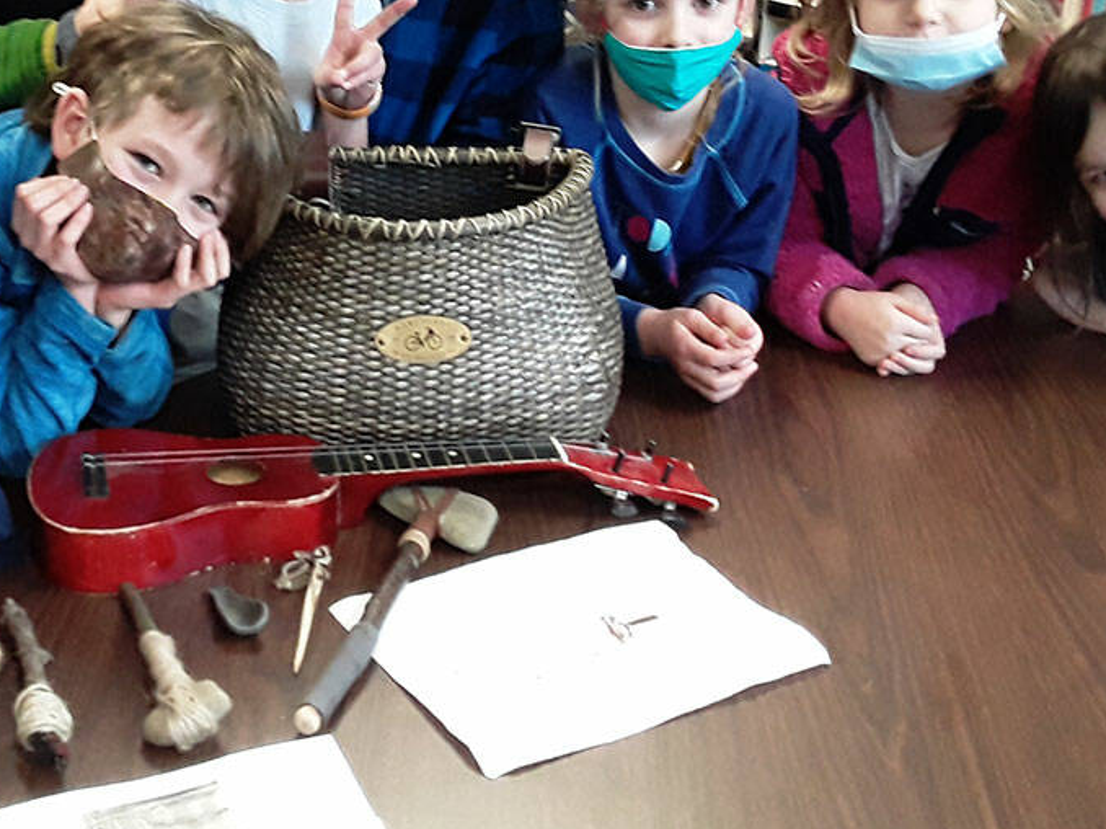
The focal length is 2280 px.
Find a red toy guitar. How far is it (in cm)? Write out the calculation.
Location: (271, 493)
Endpoints: (39, 513), (684, 462)
Size in pixels = √((684 - 39)² + (513 - 462)²) = 647 px
True size ≈ 53.0 cm
Depth = focal length × true size / size in pixels = 2280 × 53.0 / 647 = 186.8 cm
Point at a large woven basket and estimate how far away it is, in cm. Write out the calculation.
Location: (428, 304)
Endpoints: (224, 336), (607, 274)
Size in pixels = √((607 - 224)² + (336 - 274)²) = 388 px
True size ≈ 32.8 cm
Depth = focal length × true size / size in pixels = 2280 × 32.8 / 388 = 192.7 cm
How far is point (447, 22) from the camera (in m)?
2.413
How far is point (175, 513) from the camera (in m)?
1.831
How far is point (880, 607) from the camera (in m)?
1.824
